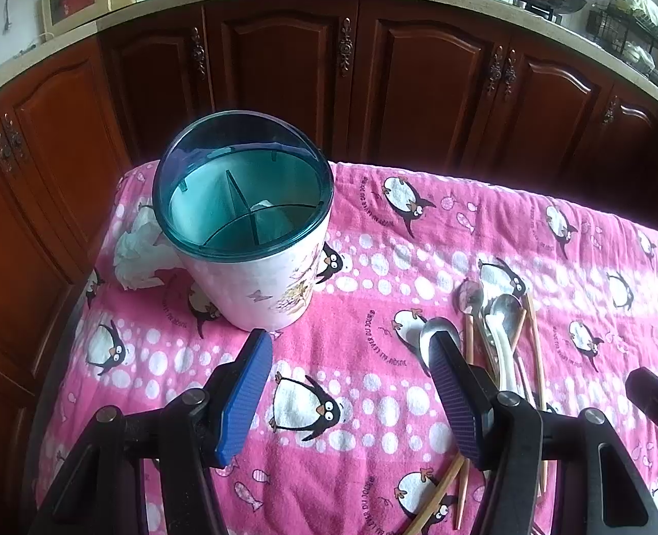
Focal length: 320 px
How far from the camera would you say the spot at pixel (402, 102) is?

76.1 cm.

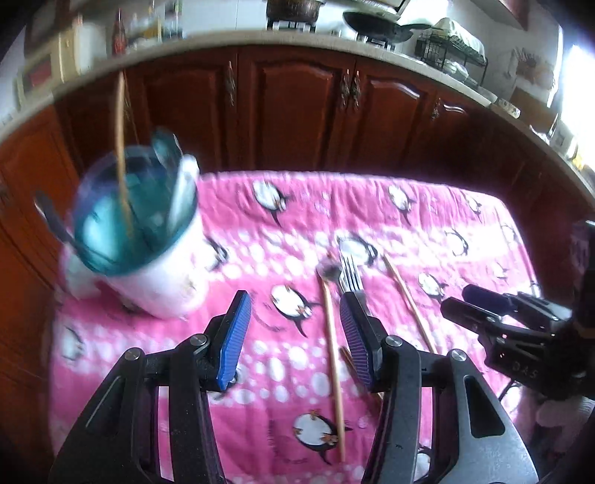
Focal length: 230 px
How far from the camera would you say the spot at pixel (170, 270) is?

15.3 cm.

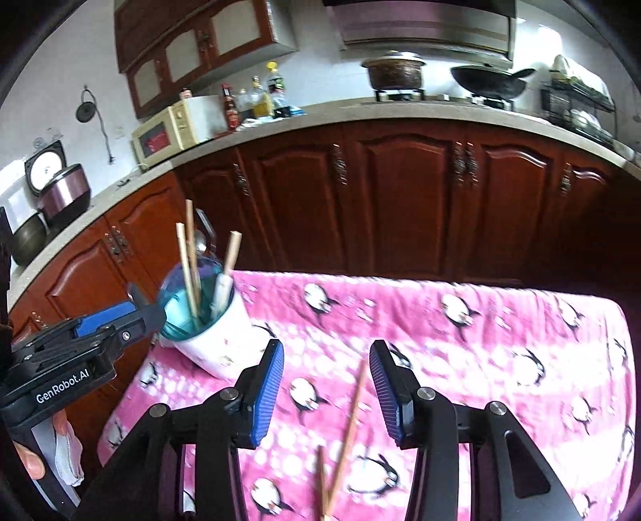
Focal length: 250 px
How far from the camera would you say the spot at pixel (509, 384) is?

22.2 cm.

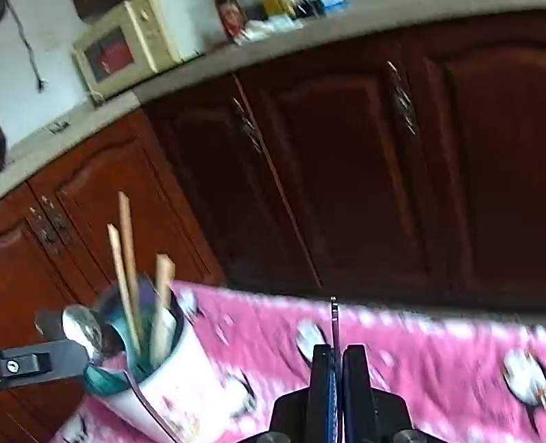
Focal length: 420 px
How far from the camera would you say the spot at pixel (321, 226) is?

112.5 cm.

